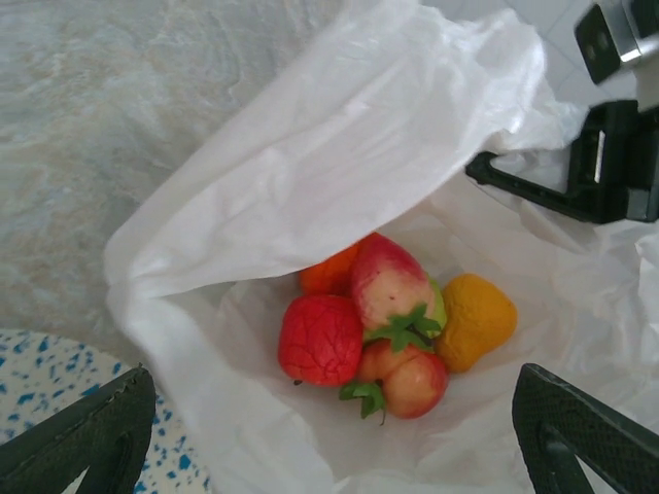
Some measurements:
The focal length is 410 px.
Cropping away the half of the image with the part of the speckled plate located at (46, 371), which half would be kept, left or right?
right
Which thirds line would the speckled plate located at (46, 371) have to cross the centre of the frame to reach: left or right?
right
